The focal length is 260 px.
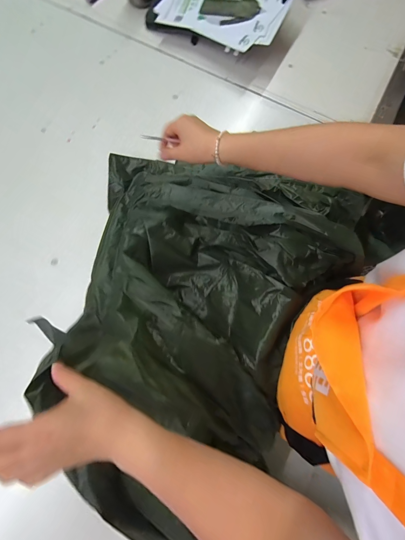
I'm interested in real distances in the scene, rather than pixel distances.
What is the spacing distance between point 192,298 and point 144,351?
0.477 ft

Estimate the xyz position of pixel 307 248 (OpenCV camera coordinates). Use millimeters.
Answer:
(198, -42, 460)

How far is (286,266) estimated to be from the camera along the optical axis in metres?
0.46

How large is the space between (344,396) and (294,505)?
16.1cm

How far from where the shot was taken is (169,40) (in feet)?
2.14

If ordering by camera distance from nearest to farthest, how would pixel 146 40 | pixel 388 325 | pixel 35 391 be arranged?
pixel 388 325 → pixel 35 391 → pixel 146 40

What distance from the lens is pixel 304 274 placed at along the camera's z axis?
0.47 m

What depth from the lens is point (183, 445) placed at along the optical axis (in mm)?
307

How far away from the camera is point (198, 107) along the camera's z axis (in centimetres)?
62.9

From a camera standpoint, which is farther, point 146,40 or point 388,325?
point 146,40

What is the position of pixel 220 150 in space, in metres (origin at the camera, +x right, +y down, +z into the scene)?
(0.028, -0.170, 0.352)

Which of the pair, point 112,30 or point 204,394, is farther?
point 112,30

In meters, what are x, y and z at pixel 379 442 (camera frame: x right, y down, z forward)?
(0.128, 0.122, 0.182)

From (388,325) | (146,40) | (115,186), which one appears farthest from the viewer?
(146,40)

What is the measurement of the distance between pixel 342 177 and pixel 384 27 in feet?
3.12

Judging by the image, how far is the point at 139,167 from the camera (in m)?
0.58

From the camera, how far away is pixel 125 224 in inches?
20.87

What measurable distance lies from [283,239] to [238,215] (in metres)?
0.10

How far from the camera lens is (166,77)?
2.117ft

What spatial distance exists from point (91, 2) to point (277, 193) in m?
0.76

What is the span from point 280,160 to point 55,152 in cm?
55.0

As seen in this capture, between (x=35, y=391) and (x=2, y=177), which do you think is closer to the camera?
(x=35, y=391)

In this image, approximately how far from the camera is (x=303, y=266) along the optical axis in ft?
1.54
